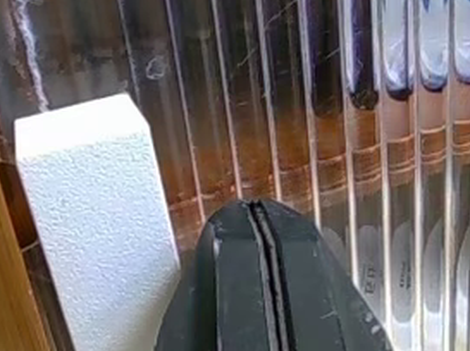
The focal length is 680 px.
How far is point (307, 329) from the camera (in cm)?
7.5
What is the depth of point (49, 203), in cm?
8.9
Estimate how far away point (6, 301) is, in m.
0.103
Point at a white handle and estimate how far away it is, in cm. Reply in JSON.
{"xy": [97, 240], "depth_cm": 9.3}
